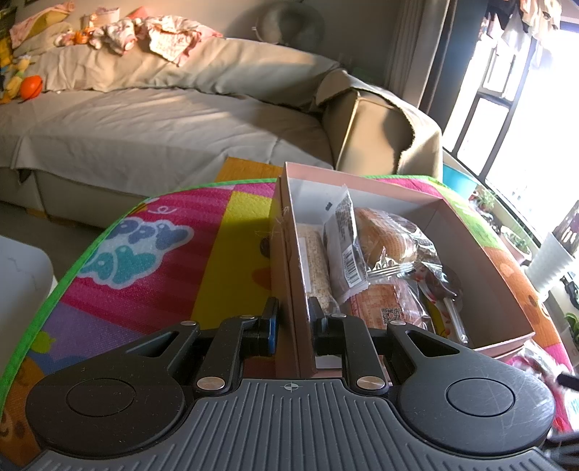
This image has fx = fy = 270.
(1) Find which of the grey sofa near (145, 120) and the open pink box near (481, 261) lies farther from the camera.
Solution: the grey sofa
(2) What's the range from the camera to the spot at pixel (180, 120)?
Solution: 0.687 m
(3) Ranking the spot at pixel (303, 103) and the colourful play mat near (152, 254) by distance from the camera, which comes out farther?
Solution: the spot at pixel (303, 103)
